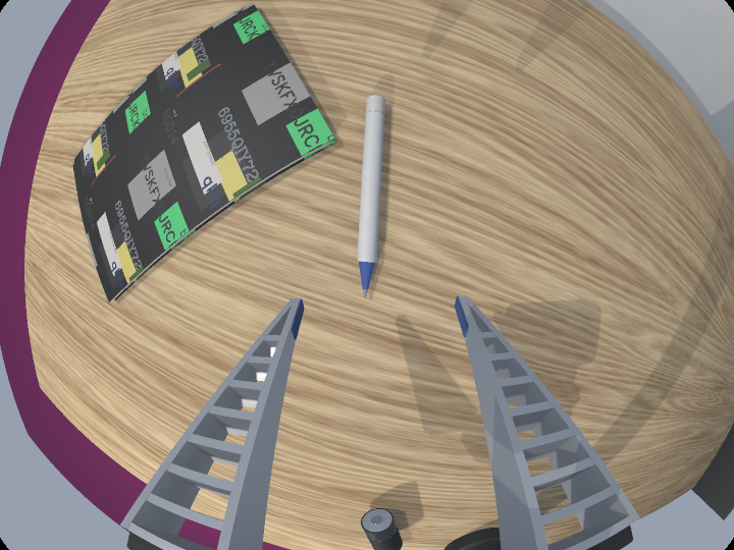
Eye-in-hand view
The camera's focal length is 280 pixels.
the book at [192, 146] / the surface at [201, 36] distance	11 cm
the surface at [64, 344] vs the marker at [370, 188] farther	the surface at [64, 344]
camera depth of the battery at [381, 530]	19 cm
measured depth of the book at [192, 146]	17 cm
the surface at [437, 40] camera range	16 cm
